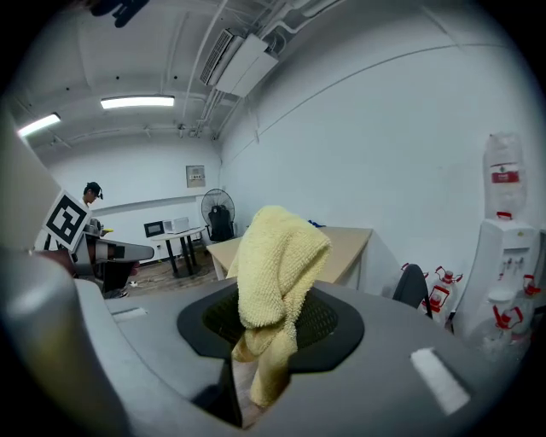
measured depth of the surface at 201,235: 2867 mm
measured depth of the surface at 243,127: 2130 mm
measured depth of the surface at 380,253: 842 mm
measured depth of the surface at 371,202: 864 mm
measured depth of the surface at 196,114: 2128 mm
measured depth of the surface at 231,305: 68 mm
